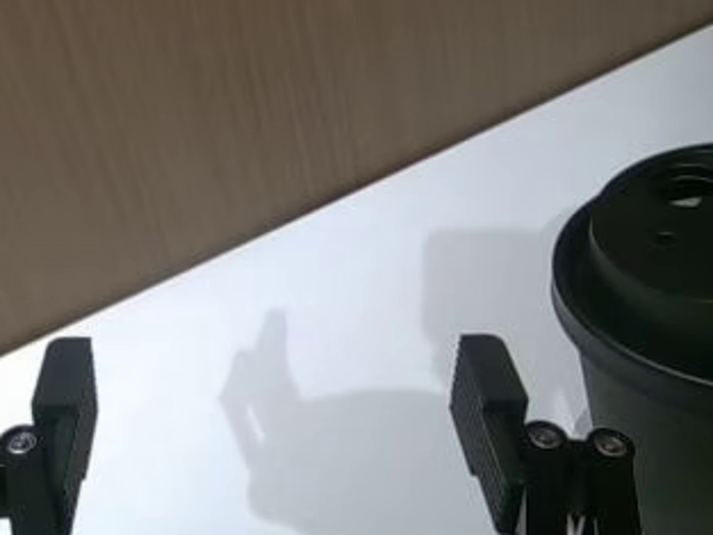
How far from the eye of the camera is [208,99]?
38.9 centimetres

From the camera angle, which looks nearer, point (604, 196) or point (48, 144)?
point (604, 196)

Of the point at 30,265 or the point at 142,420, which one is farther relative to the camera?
the point at 30,265

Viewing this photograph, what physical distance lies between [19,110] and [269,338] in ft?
0.452

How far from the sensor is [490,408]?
0.165 m

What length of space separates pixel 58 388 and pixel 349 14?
28.9cm

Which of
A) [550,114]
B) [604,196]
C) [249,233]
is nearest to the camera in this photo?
[604,196]

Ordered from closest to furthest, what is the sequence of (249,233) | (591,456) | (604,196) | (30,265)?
(591,456) → (604,196) → (30,265) → (249,233)

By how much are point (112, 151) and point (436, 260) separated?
0.148 meters

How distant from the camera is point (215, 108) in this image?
0.394 metres

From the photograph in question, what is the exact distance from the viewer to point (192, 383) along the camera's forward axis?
357 mm

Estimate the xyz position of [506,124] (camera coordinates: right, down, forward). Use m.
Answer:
(0.078, -0.076, 0.479)

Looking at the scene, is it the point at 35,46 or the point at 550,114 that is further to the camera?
the point at 550,114

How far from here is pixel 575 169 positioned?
0.436 m

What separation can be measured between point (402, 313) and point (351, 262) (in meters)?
0.043

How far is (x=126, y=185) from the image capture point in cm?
38.7

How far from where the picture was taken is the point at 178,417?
343 mm

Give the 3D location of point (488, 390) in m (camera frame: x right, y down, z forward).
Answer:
(0.023, 0.021, 0.167)

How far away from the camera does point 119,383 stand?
36.3 cm

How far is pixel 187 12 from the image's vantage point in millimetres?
364

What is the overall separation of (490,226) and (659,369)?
0.712 ft

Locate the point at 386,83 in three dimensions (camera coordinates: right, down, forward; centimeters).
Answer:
(1.4, -9.1, 43.9)

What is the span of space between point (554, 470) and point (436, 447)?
0.536 ft
